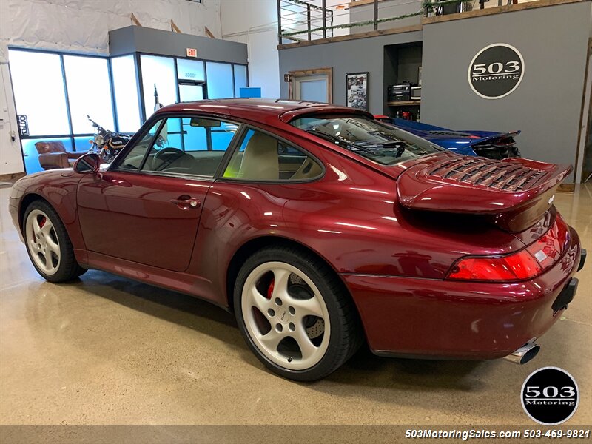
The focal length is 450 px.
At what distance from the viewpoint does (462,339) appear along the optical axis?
5.28 ft

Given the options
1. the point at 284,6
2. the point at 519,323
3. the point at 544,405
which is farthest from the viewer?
the point at 284,6

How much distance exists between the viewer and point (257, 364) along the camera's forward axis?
2205 mm

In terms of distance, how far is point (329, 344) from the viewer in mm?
1848

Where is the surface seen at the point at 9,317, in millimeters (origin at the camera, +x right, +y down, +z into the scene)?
(-1778, 591, 2783)

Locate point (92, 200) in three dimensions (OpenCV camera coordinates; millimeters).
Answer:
(-1246, -129, 2736)

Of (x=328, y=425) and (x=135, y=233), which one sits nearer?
(x=328, y=425)

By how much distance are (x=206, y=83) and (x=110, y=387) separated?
14.1 meters

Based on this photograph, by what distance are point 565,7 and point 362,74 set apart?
3.75m

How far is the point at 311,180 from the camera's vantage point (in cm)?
194

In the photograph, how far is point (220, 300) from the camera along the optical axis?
225cm

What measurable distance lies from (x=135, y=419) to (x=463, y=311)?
1352mm

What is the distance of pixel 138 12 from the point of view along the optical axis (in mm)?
13680

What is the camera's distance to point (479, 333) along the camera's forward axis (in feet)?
5.18

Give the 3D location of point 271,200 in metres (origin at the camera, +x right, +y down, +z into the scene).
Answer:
(-0.11, -0.10, 1.98)

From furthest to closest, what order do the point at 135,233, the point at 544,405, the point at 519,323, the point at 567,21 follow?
1. the point at 567,21
2. the point at 135,233
3. the point at 544,405
4. the point at 519,323

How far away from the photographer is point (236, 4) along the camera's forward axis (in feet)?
52.5

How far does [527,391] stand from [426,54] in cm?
753

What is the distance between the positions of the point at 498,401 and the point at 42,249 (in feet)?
10.1

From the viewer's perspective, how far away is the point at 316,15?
1445 cm

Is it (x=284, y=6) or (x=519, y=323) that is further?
(x=284, y=6)

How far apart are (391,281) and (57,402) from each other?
4.98 feet

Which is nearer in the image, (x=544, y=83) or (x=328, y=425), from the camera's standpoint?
(x=328, y=425)
